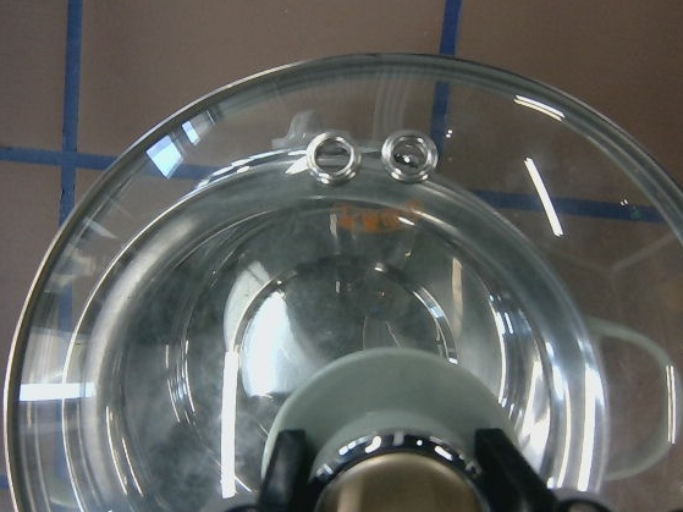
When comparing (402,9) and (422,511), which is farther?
(402,9)

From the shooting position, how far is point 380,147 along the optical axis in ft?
0.710

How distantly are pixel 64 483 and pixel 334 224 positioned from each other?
0.457 feet

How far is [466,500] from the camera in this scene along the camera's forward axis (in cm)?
12.7

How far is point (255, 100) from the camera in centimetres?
20.8

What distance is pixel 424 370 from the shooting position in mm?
156

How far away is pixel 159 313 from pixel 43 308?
4.4cm

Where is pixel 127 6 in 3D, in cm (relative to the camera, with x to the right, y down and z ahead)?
(-13.7, -16.0, 36.1)

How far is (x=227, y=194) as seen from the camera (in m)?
0.217

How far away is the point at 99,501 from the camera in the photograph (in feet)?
0.667

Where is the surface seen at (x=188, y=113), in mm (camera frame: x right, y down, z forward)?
(-55, -51, 204)

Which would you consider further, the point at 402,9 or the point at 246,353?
the point at 402,9

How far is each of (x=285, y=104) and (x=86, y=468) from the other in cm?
14.9

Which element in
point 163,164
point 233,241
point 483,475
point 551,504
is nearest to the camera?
point 551,504

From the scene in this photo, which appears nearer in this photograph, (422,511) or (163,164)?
(422,511)

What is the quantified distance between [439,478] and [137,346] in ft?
0.455

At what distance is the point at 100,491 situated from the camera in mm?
205

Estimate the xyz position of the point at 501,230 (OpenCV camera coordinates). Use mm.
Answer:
(66, -11, 232)

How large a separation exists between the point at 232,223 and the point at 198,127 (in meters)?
0.042

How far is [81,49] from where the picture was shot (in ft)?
1.207

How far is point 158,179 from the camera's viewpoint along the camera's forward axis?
20.0 centimetres

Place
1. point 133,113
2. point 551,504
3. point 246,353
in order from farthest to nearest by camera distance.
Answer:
point 133,113 → point 246,353 → point 551,504

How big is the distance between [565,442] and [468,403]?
104mm
